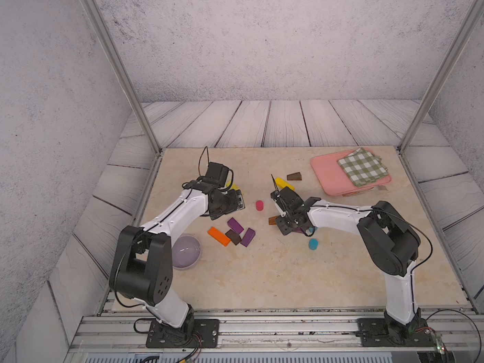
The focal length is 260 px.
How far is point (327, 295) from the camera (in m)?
0.823
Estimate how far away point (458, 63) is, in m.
0.914
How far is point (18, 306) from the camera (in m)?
0.574
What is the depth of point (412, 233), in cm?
54.4
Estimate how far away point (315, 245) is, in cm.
90.8
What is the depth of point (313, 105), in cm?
109.9
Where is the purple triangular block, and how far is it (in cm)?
(234, 224), 97.3 cm
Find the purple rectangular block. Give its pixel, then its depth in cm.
(249, 236), 93.6 cm
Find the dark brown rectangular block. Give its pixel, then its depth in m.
(234, 238), 0.932 m
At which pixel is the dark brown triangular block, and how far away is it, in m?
(297, 176), 1.123 m
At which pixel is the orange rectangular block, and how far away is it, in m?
(213, 231), 0.960 m
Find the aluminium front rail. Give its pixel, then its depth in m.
(464, 334), 0.755 m
